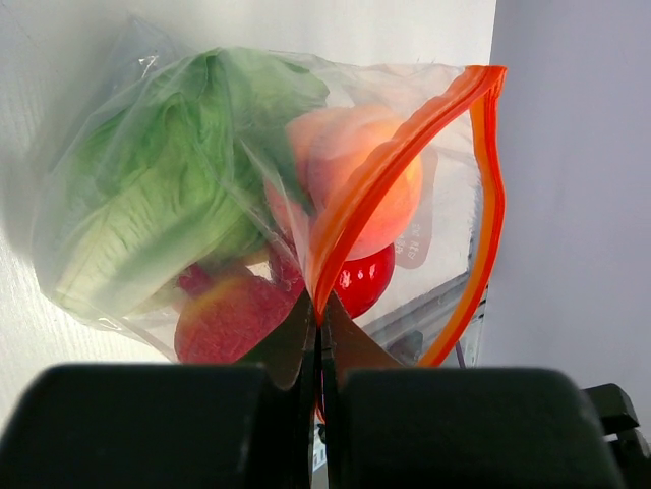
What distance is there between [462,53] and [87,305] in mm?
495

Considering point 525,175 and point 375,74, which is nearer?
point 375,74

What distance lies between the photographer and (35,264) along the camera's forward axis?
0.802ft

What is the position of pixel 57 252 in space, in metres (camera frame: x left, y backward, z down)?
(0.164, -0.238, 0.002)

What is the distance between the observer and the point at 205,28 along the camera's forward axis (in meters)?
0.282

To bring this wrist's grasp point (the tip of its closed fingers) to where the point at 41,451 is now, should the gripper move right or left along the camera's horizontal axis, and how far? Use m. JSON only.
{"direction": "left", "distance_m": 0.019}

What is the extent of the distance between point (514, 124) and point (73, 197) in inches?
24.15

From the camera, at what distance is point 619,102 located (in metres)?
0.517

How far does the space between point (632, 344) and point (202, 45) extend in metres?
0.673

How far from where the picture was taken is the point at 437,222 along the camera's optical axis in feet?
1.833

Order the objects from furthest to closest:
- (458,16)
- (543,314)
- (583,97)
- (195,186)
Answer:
1. (543,314)
2. (583,97)
3. (458,16)
4. (195,186)

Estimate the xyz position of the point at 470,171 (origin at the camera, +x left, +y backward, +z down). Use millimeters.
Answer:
(-211, -582, -112)

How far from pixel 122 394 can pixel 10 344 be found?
0.288m

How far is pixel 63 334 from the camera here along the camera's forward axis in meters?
0.267

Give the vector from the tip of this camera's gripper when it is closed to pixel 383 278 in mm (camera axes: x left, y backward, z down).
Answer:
(-37, -97, 0)

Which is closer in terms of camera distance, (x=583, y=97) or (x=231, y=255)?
(x=231, y=255)

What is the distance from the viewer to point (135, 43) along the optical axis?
255 millimetres

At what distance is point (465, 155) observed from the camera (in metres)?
0.555

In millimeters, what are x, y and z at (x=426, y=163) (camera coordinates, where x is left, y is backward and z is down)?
(-127, -505, -108)

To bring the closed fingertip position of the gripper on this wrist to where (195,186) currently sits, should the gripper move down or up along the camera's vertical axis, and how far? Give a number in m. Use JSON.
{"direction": "up", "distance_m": 0.053}

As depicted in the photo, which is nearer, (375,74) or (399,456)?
(399,456)

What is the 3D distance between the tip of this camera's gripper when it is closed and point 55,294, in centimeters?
19.5

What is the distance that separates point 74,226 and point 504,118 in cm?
61.8

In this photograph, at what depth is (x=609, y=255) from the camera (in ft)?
1.860

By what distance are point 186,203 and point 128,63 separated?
11.5cm

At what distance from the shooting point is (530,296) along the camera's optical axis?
67.0 centimetres

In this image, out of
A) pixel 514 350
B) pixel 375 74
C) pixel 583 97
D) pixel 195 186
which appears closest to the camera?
pixel 195 186
